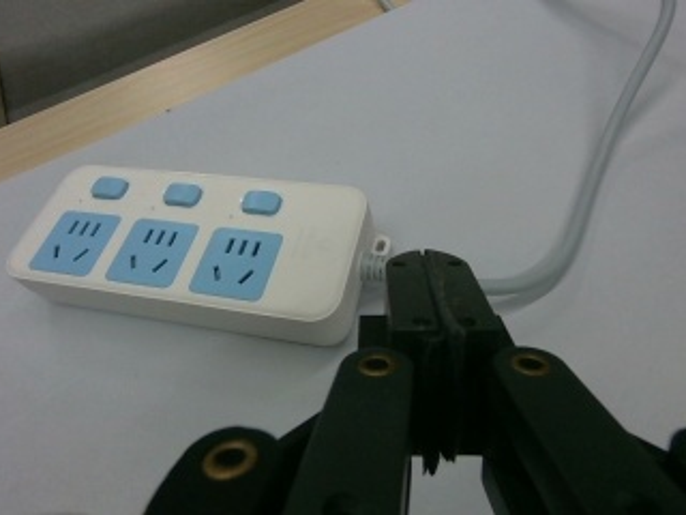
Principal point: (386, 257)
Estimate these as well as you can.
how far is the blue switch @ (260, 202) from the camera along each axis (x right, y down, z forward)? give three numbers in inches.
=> (-2.3, -1.0, 8.4)
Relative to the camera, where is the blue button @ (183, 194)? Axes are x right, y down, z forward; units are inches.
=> (-3.8, -1.2, 8.8)
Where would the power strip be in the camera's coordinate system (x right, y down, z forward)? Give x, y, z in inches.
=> (-3.0, -0.1, 8.1)
